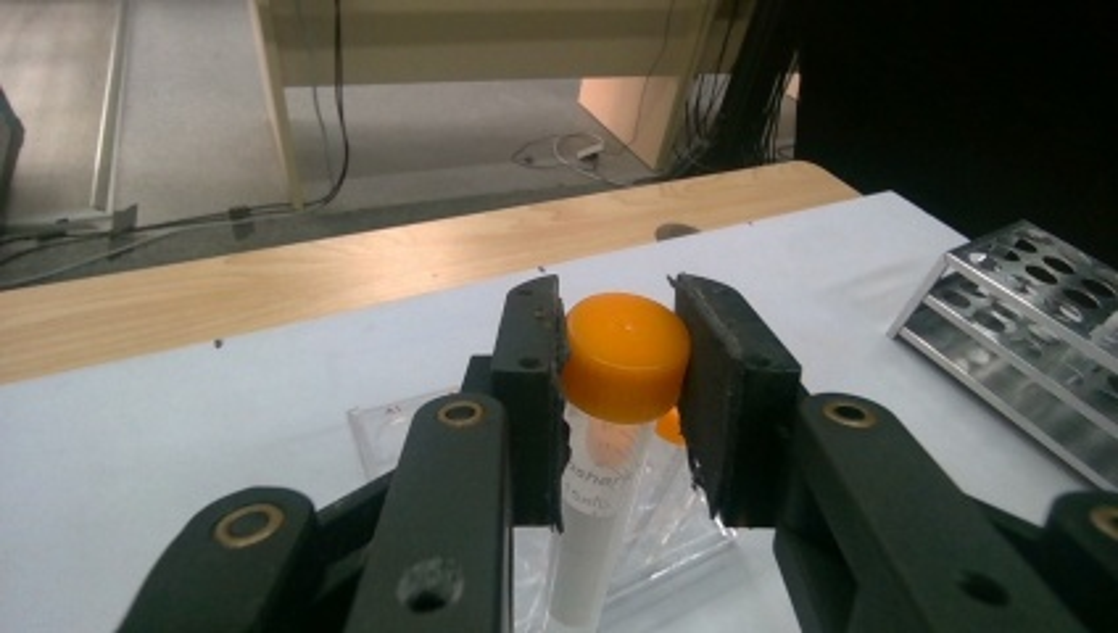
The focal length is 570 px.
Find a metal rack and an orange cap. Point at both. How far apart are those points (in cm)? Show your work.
Metal rack: at (1029, 309), depth ≈ 31.9 cm
Orange cap: at (642, 389), depth ≈ 9.6 cm
Gap across the image ≈ 25.3 cm
Depth gap = 31.9 - 9.6 = 22.3 cm
Straight-line distance = sqrt(gap across the image^2 + depth gap^2) = sqrt(25.3^2 + 22.3^2) = 33.7 cm
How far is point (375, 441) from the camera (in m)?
0.278
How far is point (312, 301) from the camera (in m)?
0.367
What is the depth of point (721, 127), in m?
1.493
